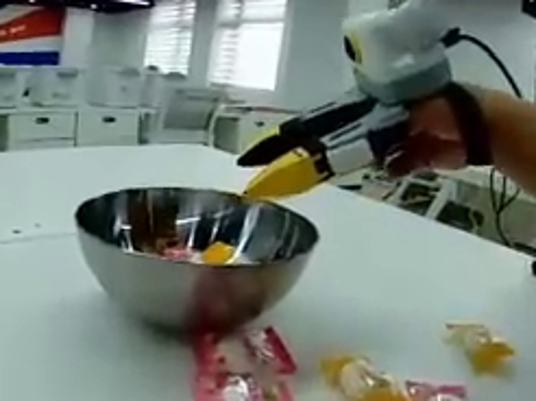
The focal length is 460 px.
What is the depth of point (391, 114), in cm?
32.3
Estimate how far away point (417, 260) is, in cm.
62.3
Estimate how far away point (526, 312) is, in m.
0.488
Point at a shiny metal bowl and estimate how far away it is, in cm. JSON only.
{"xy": [127, 227], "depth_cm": 41.4}
